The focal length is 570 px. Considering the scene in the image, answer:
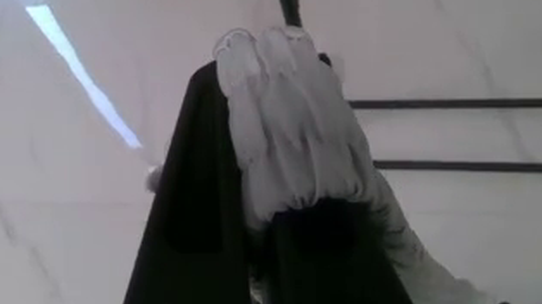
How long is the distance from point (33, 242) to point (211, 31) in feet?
2.29

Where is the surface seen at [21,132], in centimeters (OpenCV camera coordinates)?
(-67.2, -5.0, 143.9)

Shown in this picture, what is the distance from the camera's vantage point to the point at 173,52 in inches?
57.77

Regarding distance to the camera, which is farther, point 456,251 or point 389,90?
point 389,90

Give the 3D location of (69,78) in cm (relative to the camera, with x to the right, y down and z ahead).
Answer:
(-55.5, -20.1, 148.2)

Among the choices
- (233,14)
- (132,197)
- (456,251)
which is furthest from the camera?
(233,14)

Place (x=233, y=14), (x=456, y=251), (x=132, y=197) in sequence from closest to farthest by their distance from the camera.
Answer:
1. (x=456, y=251)
2. (x=132, y=197)
3. (x=233, y=14)

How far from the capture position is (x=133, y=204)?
4.335ft

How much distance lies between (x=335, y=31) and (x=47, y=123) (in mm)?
793

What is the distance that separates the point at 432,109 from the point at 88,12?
0.97 metres

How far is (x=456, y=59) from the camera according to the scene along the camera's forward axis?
1346 millimetres

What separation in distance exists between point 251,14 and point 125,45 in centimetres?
35.8

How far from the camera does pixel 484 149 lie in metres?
1.25

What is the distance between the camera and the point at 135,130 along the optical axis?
54.90 inches

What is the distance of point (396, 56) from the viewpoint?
1.38 metres

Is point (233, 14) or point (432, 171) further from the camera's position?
point (233, 14)

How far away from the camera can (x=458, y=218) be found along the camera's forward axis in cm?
121.0

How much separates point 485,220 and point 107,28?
1054 millimetres

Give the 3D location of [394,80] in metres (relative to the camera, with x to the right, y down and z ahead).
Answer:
(0.283, -0.170, 1.351)

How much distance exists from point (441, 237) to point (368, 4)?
1.971ft

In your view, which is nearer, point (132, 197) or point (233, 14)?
point (132, 197)

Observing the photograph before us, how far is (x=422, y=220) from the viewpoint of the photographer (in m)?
1.22

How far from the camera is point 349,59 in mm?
1389
